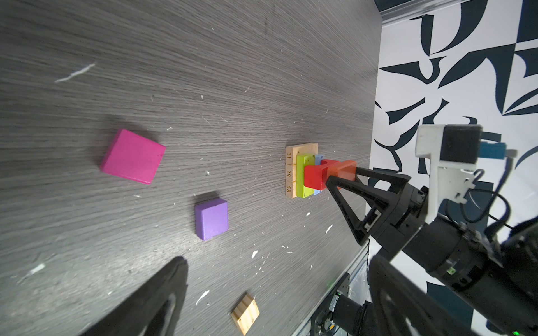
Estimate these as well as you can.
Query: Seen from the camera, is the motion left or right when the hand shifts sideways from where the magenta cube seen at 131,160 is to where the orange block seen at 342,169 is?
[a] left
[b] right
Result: b
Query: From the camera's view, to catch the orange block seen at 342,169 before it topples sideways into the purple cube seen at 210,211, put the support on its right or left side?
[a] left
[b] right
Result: a
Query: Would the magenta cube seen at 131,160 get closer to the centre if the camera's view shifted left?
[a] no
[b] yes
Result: b
